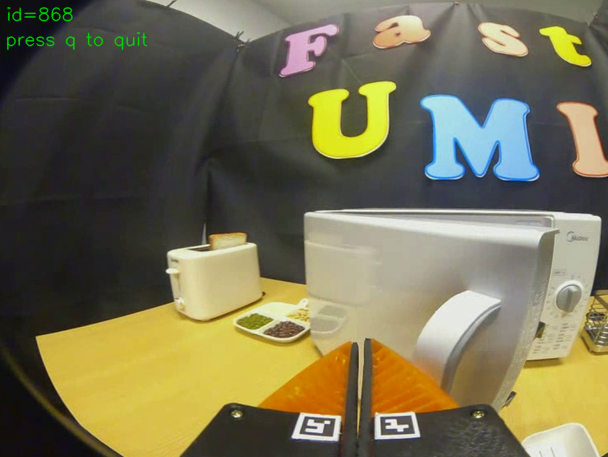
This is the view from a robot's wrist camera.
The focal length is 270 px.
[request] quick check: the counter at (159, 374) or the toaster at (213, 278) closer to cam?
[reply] counter
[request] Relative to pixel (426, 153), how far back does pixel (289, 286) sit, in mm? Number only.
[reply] 134
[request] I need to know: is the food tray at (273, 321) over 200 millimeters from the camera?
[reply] Yes.
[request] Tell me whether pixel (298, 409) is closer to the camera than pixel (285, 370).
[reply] Yes.
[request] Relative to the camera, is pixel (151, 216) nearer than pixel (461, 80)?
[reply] No.
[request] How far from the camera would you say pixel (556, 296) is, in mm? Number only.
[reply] 195
